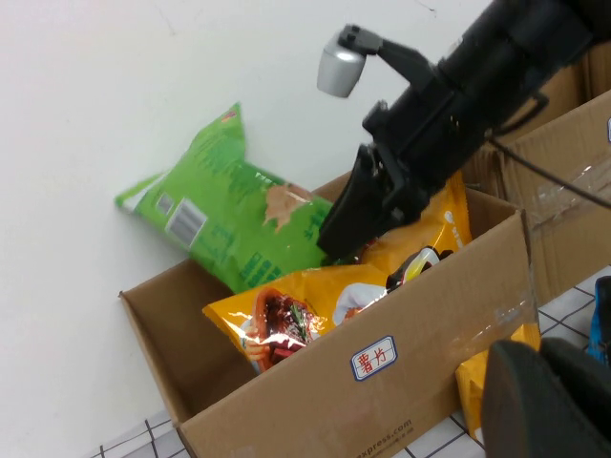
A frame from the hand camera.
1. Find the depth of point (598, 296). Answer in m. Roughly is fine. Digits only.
0.51
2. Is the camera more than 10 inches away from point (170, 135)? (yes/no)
Yes.
